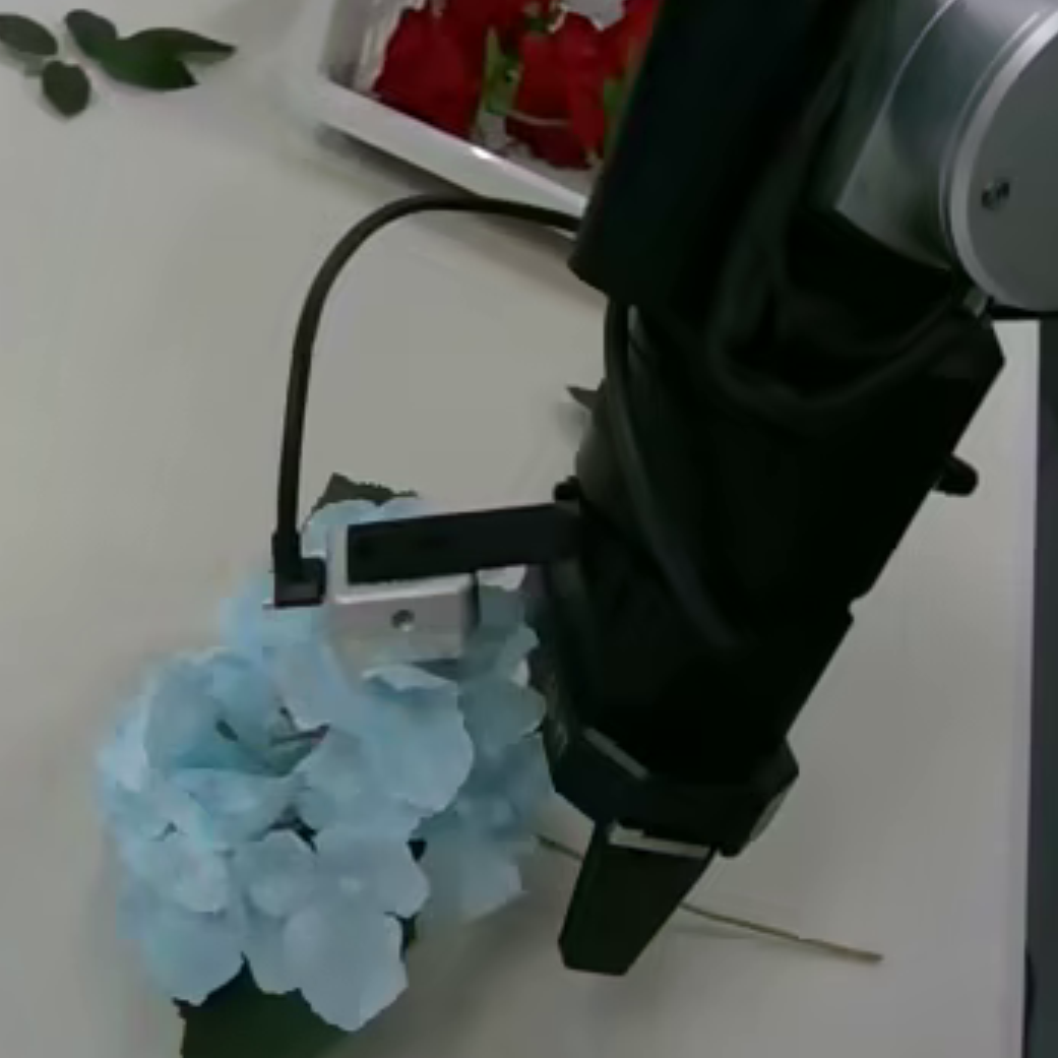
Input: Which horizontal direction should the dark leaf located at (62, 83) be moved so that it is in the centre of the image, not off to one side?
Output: Right.
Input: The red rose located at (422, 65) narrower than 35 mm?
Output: No.
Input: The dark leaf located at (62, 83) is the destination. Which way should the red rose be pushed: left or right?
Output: Left.
